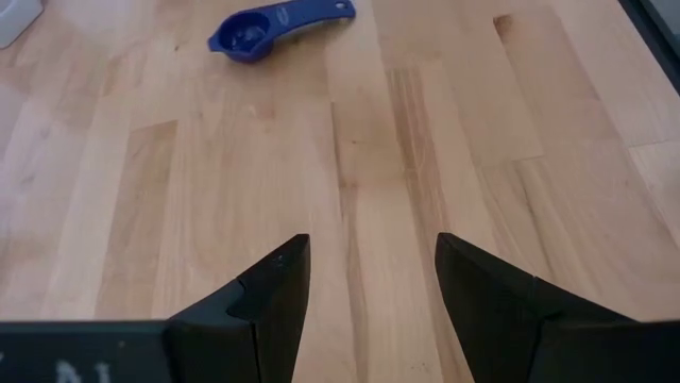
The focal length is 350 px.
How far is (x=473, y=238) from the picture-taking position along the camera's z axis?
209 millimetres

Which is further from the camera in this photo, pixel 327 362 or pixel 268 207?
pixel 268 207

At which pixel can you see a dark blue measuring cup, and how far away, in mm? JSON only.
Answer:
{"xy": [270, 26], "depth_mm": 288}

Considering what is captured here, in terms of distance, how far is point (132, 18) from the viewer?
14.97 inches

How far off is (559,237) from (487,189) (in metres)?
0.05

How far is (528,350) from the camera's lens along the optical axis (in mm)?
63

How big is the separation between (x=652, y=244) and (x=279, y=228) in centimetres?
22.0

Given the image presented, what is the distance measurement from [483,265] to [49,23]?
0.55m

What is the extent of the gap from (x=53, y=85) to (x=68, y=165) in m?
0.12

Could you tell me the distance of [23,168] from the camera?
0.32m

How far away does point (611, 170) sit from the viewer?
20.8cm

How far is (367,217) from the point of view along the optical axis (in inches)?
9.01

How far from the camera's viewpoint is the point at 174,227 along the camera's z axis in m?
0.26

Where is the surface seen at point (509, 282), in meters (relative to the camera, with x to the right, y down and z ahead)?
(0.035, 0.018, 0.072)

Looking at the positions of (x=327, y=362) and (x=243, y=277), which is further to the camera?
(x=327, y=362)

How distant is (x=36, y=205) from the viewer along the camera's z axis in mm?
295

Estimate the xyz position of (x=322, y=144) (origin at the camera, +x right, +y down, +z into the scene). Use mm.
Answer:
(-15, -38, 260)

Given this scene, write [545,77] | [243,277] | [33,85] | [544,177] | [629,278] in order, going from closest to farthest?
[243,277]
[629,278]
[544,177]
[545,77]
[33,85]
